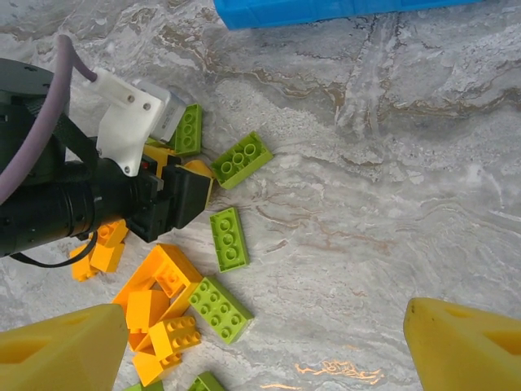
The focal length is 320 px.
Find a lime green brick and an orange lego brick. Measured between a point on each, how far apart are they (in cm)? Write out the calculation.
Lime green brick: pixel (226, 228), depth: about 34.7 cm
Orange lego brick: pixel (172, 336), depth: about 30.5 cm
Gap across the image: about 11.1 cm
Depth gap = 34.7 - 30.5 = 4.2 cm
Distance = sqrt(gap across the image^2 + depth gap^2) = sqrt(11.1^2 + 4.2^2) = 11.9 cm
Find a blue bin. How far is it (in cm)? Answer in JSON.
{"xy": [239, 14], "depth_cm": 36.1}
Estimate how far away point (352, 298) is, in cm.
29.0
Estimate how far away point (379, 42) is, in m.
0.337
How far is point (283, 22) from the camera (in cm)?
36.1
